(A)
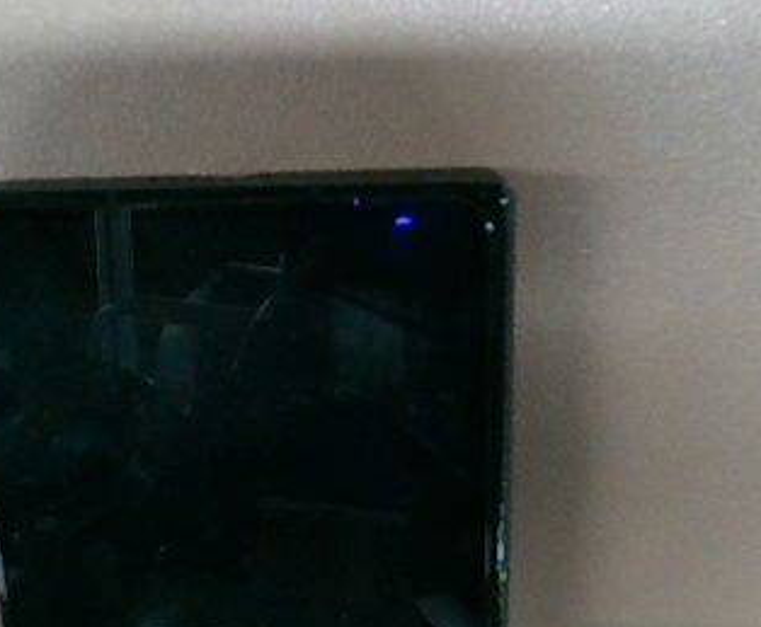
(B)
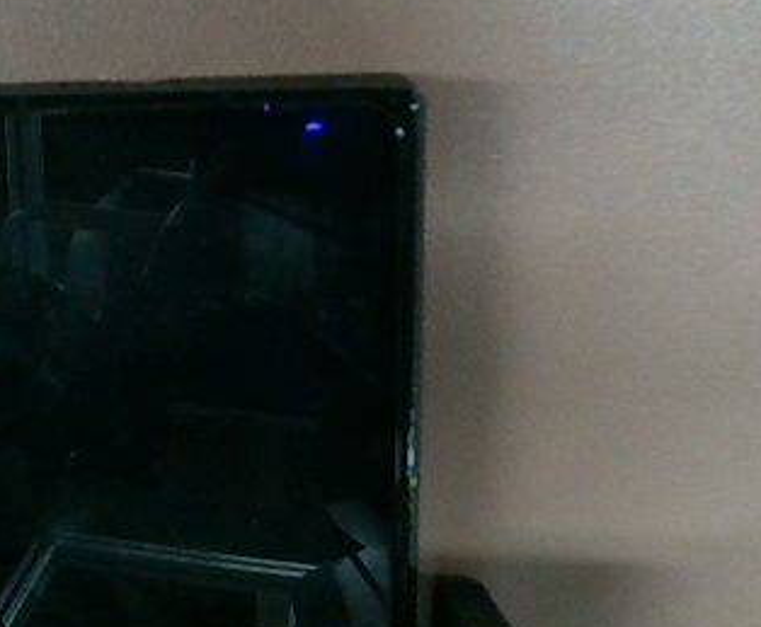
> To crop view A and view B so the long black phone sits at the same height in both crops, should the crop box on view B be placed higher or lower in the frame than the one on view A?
higher
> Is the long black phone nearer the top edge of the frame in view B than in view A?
yes
